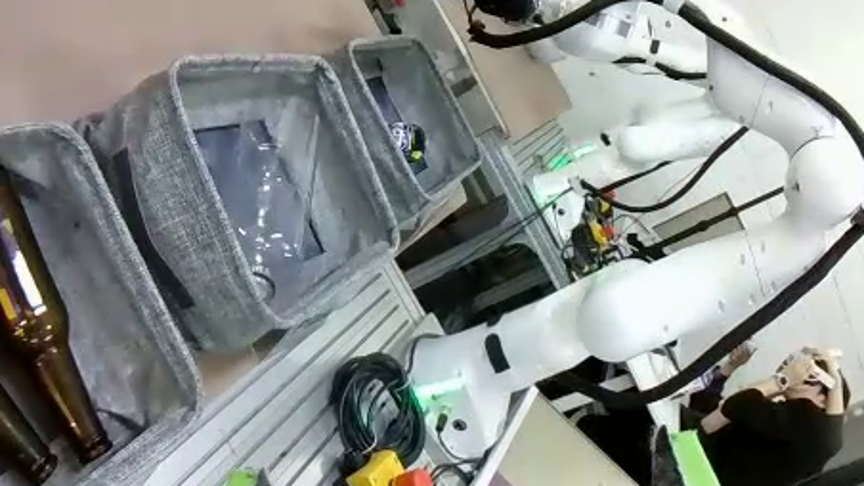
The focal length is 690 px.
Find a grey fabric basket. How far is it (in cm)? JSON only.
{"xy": [228, 303], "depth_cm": 49.5}
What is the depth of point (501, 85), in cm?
212.4
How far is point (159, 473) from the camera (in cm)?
60.8
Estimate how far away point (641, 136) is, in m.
1.971
